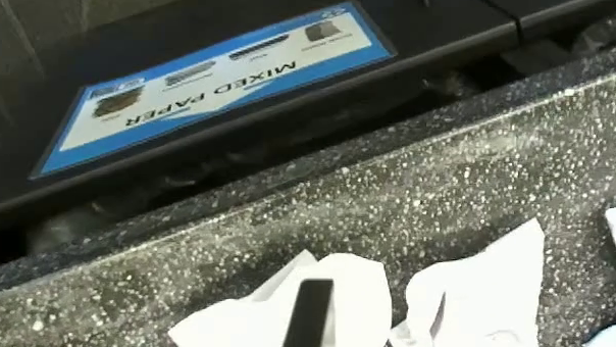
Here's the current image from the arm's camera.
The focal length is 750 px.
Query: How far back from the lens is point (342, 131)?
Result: 22.9 in
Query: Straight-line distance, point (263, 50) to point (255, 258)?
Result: 13.1 in
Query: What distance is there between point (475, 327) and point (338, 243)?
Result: 3.4 in
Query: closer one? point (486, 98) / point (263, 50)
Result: point (486, 98)
